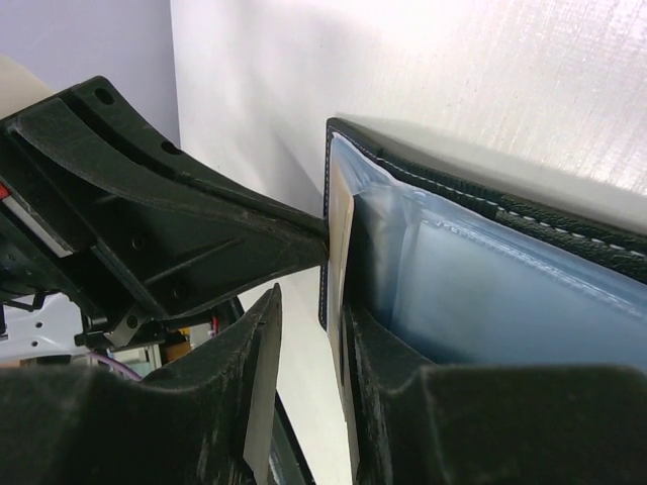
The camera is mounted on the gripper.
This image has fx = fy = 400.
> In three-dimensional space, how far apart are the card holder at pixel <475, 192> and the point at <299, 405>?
Roughly 22.0 cm.
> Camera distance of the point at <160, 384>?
Roughly 6.5 cm.
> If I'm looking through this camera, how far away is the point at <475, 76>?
Roughly 9.7 cm.
